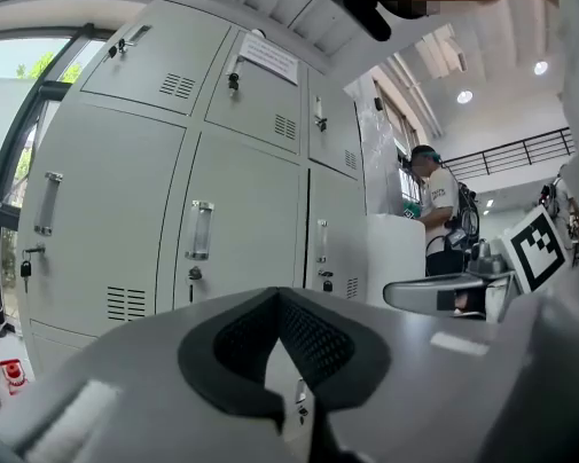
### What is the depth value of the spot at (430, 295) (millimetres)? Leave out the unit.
138

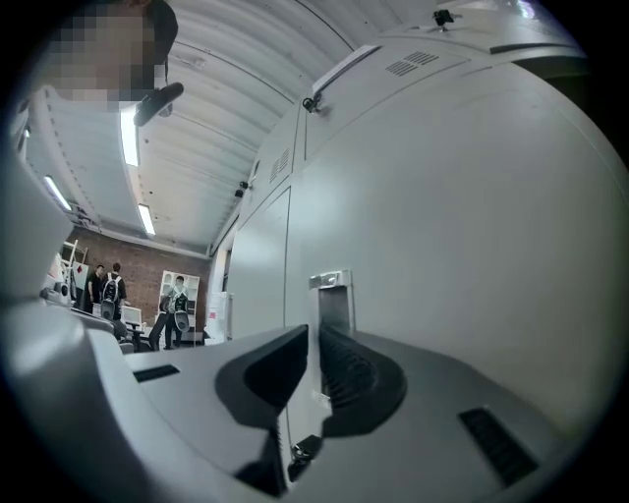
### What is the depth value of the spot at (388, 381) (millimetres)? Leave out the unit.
43

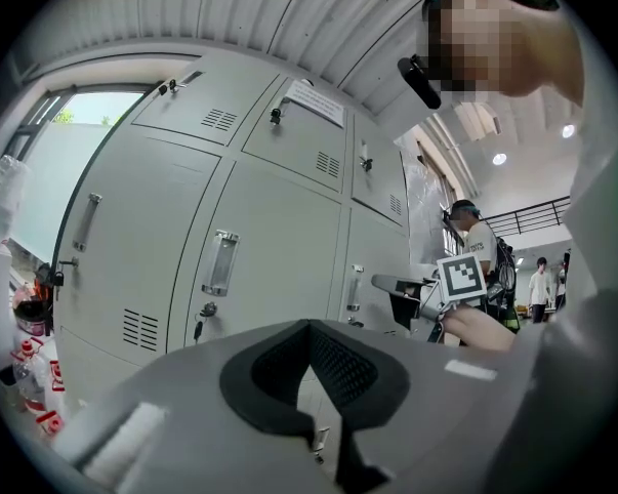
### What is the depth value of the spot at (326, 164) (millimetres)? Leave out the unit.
381

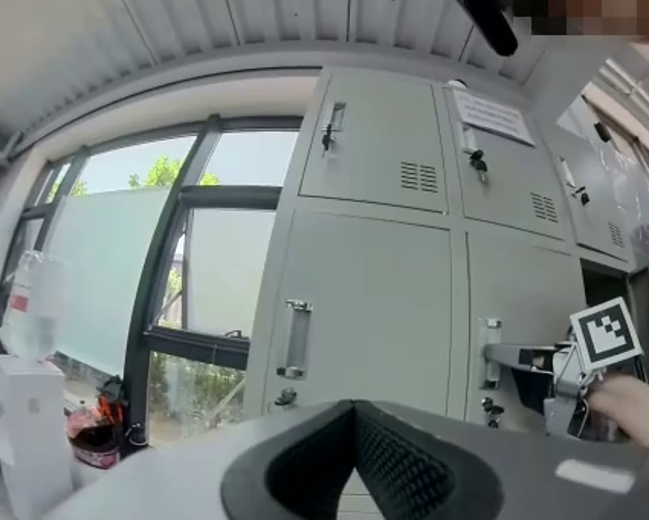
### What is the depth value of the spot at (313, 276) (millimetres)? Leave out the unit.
343

